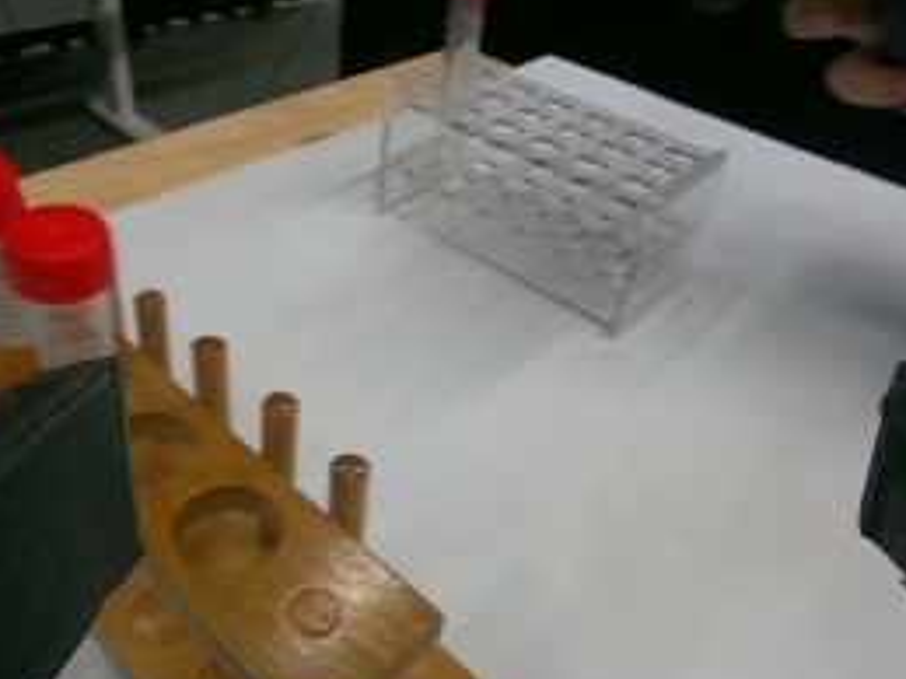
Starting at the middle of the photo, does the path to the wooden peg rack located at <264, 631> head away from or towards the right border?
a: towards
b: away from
b

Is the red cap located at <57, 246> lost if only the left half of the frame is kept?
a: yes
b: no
b

